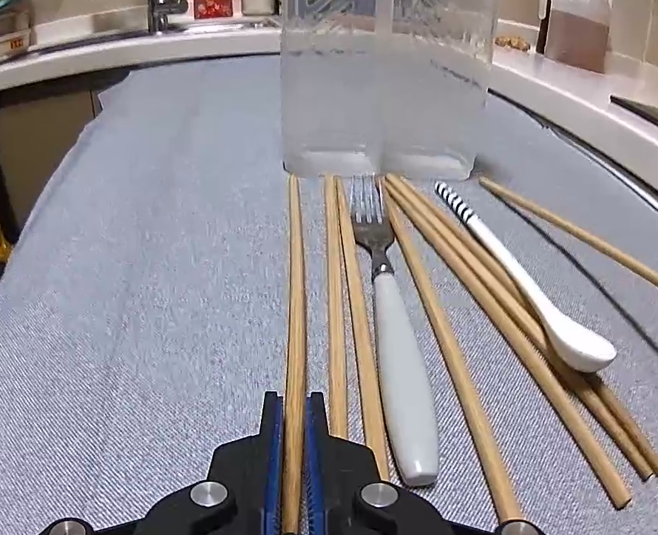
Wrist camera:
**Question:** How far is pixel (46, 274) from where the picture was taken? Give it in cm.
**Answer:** 20.4 centimeters.

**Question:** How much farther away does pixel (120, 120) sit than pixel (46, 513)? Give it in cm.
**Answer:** 32.2 centimeters.

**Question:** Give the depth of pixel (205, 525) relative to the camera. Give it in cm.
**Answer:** 6.5 centimeters.

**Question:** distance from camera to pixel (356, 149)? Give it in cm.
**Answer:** 31.0 centimeters.

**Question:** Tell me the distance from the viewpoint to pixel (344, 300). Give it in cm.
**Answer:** 20.3 centimeters.

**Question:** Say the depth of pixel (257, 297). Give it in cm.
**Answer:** 20.0 centimeters.

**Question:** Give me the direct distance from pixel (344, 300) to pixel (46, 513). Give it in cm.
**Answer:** 14.8 centimeters.

